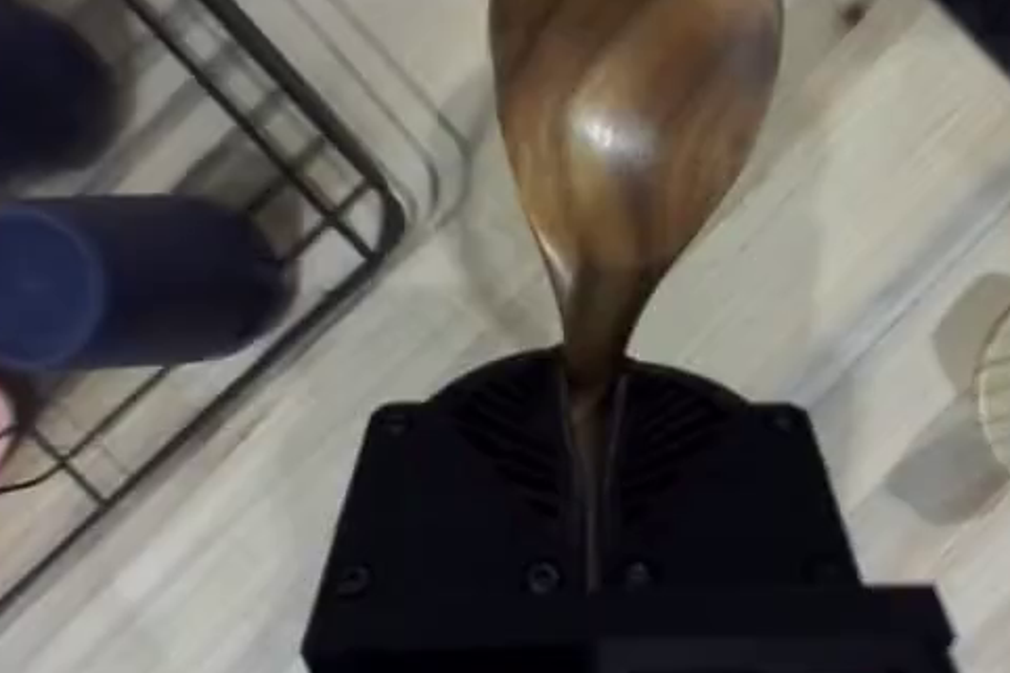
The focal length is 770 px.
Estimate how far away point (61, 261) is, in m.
0.23
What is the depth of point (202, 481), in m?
0.36
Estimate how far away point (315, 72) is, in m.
0.34
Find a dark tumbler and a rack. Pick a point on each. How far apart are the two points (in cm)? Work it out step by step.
Dark tumbler: at (101, 277), depth ≈ 23.1 cm
Rack: at (332, 135), depth ≈ 25.6 cm
Difference in the image plane ≈ 7.8 cm
Depth difference = 25.6 - 23.1 = 2.5 cm
Total distance = √(difference in the image plane² + depth difference²) = √(7.8² + 2.5²) = 8.2 cm
